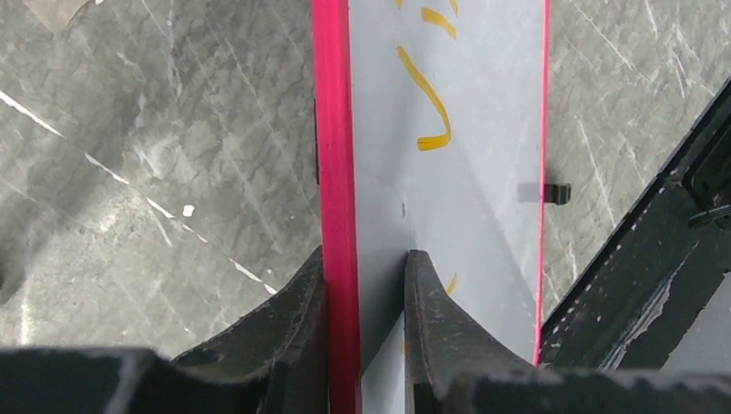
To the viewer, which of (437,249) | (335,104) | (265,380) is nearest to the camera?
(265,380)

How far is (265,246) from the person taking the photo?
0.33 m

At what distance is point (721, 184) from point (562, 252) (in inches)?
6.20

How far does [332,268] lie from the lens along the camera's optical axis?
114 mm

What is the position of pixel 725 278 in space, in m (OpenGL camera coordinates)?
(0.317, -0.063, -0.449)

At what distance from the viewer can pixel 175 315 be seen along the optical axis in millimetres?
323

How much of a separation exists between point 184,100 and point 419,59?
0.652 feet

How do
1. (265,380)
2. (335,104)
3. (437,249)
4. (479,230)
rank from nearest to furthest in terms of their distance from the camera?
(265,380) < (335,104) < (437,249) < (479,230)

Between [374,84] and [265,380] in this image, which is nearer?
[265,380]

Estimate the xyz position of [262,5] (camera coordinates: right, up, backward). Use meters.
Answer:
(-0.058, 0.116, -0.308)

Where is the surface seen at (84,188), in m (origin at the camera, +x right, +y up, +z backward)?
(-0.152, 0.010, -0.299)

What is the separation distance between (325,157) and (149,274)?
24.1 cm

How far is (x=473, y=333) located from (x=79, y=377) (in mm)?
64

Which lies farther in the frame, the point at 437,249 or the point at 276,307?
the point at 437,249

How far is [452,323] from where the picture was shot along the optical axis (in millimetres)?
91

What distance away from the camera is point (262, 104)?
317 mm

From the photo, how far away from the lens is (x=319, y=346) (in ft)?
0.28

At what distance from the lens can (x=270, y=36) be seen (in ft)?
1.02

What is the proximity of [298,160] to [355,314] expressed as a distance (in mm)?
221

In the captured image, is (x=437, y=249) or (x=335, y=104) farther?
(x=437, y=249)

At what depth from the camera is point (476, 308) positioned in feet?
0.69

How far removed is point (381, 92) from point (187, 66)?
0.21 metres

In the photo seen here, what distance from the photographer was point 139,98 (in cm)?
29.8
